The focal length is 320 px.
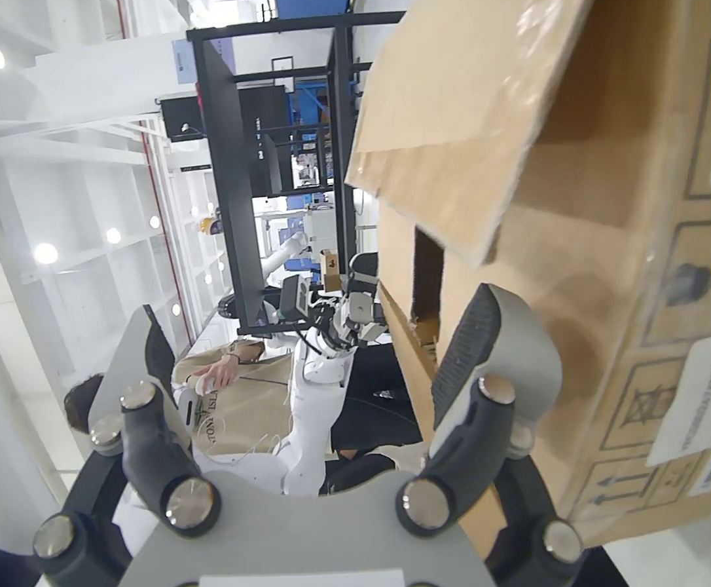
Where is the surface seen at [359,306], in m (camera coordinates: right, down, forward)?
(0.003, 0.026, 0.485)

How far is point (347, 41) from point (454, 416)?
0.888 m

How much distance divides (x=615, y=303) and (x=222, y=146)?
0.893m

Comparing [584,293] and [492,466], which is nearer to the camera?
[492,466]

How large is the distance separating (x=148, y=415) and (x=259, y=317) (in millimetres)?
972

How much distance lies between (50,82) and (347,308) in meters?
4.332

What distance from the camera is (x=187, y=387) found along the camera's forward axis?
92.8 cm

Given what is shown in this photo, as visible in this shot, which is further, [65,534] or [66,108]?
[66,108]

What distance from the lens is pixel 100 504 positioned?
0.220 feet

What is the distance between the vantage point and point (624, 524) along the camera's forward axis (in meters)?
0.130

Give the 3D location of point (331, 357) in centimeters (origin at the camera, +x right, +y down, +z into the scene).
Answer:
(-4.5, 11.9, 56.4)

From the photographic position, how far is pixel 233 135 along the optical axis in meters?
0.886

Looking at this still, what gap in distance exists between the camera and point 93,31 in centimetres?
320.4

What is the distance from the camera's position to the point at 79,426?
0.942 meters

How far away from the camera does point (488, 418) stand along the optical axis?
0.072 meters

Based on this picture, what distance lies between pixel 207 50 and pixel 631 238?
924 mm

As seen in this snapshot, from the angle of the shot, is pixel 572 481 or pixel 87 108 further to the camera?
pixel 87 108

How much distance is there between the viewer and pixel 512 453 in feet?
0.268

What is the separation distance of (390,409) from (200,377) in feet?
1.914

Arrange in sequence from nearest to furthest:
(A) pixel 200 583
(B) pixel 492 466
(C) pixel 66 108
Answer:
1. (A) pixel 200 583
2. (B) pixel 492 466
3. (C) pixel 66 108

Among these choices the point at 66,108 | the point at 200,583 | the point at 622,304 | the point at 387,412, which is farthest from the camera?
the point at 66,108

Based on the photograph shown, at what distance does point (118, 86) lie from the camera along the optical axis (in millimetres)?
2826

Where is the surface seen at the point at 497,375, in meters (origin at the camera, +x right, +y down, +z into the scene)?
(0.033, 0.020, 0.078)
